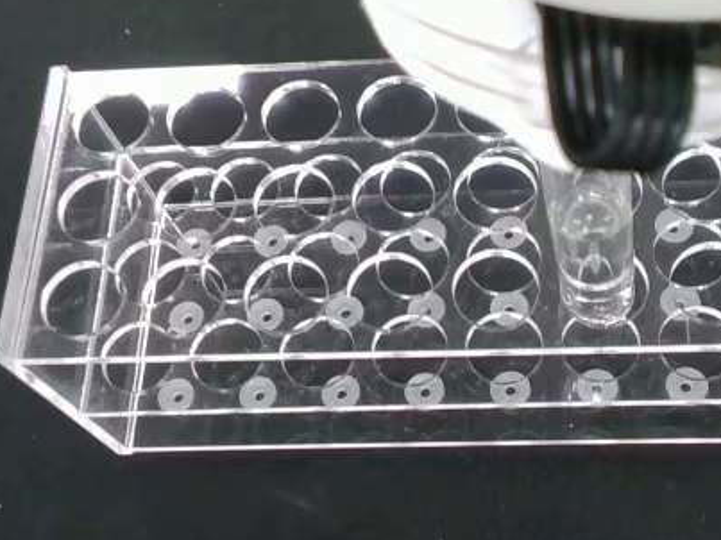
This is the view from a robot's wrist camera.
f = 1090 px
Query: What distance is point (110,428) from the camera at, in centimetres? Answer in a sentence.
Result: The z-distance from the camera to point (110,428) is 30.0 centimetres.
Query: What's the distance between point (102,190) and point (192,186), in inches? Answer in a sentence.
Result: The distance from point (102,190) to point (192,186) is 1.6 inches.
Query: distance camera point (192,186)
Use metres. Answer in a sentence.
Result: Point (192,186) is at a depth of 0.337 metres.
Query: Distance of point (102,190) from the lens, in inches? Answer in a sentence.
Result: The range from the camera to point (102,190) is 11.9 inches.
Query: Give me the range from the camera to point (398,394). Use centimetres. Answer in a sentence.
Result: The distance from the camera to point (398,394) is 30.5 centimetres.
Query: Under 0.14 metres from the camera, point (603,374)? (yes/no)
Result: no
